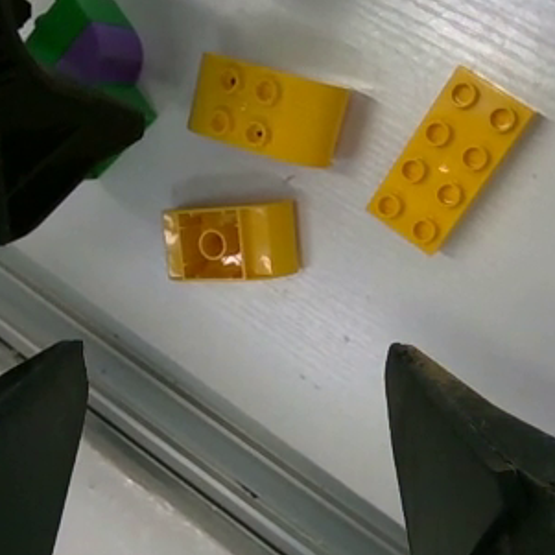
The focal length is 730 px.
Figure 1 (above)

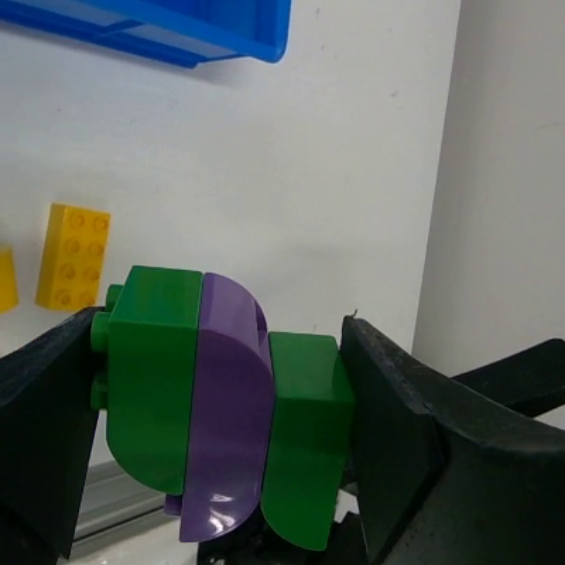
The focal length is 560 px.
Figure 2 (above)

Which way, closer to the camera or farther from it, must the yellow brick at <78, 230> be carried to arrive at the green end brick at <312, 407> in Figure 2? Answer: closer
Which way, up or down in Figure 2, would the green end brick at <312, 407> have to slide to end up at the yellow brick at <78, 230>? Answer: up
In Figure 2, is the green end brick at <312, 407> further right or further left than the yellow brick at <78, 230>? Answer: right
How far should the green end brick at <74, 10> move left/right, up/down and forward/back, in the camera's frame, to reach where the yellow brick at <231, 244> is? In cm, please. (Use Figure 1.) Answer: 6.7 cm right, then 10.0 cm down, then 0.2 cm back
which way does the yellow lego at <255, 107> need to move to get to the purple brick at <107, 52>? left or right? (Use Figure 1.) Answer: left
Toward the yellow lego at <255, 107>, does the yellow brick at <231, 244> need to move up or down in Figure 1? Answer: up
